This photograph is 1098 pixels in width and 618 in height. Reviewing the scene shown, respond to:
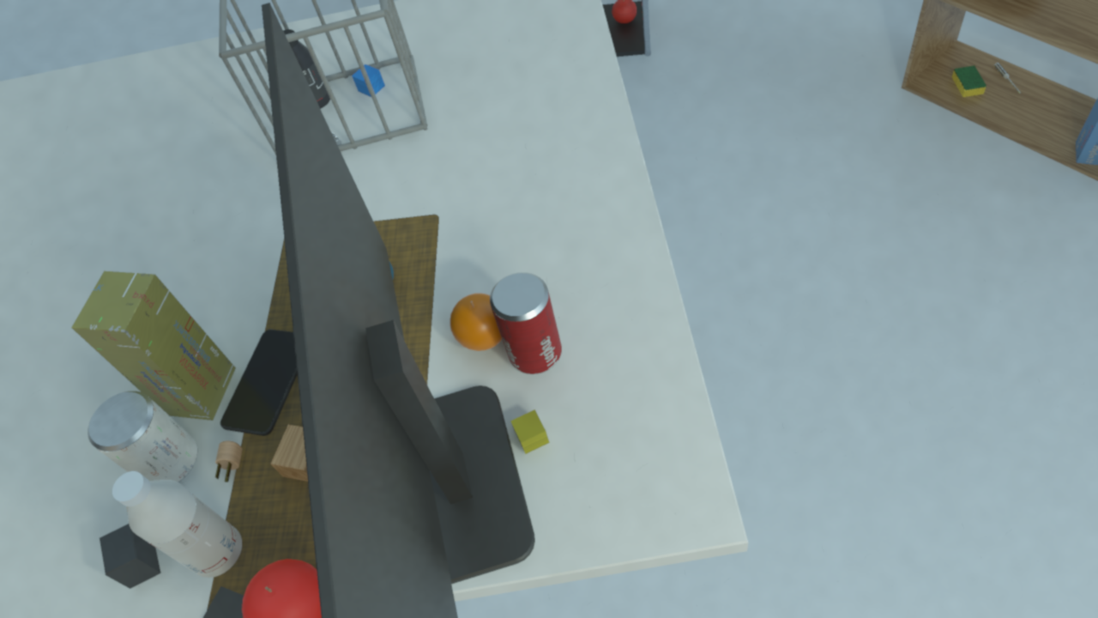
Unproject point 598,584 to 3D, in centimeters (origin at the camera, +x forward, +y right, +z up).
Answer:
(172.6, 10.1, -56.2)

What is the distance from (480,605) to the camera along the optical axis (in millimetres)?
1735

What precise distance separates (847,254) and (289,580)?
1665mm

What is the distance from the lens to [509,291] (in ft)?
3.06

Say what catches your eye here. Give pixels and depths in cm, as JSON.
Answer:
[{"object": "cube", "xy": [530, 432], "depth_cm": 93.3}, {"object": "block", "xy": [129, 557], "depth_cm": 89.3}]

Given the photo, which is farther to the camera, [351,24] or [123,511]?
[351,24]

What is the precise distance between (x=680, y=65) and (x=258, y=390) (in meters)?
1.92

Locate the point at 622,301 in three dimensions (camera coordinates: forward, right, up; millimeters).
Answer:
(1053, 91, 9)

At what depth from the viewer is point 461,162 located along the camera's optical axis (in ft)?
4.05

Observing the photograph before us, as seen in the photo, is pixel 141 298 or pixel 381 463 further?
pixel 141 298

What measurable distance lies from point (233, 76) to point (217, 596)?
0.67 metres

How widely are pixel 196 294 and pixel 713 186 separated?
1.50 meters

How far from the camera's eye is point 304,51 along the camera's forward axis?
4.195 feet

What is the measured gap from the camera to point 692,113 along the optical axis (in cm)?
246.1

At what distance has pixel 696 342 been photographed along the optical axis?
202.0 cm

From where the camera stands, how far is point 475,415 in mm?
978

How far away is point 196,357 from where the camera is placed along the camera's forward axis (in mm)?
997

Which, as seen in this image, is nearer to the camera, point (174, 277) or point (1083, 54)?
point (174, 277)
